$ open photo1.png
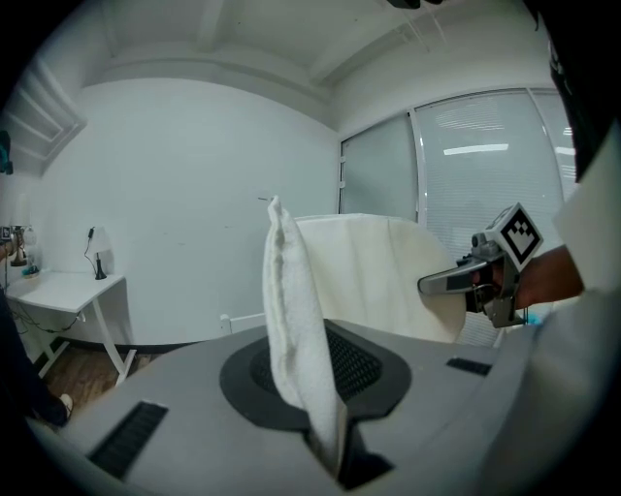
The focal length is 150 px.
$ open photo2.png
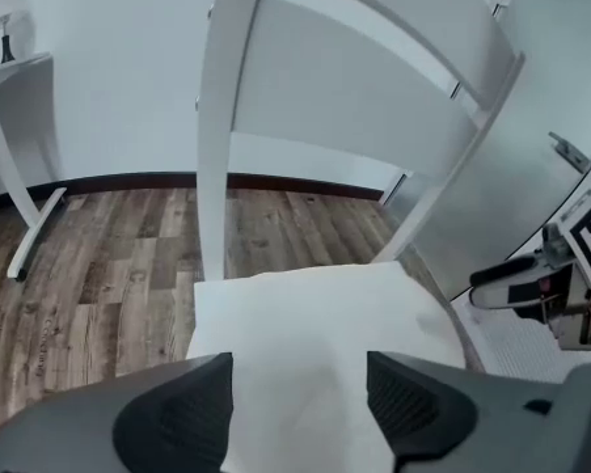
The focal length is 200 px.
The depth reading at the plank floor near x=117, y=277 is 0.62 meters.
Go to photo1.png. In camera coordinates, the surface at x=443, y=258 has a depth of 0.19 meters.
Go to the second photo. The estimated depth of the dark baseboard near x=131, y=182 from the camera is 0.95 meters.
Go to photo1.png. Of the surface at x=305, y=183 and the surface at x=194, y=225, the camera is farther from the surface at x=305, y=183.
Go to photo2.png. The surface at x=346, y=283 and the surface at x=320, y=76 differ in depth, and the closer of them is the surface at x=320, y=76.
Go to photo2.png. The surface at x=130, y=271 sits 0.65 meters from the camera.
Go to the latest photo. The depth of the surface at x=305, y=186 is 1.34 meters.
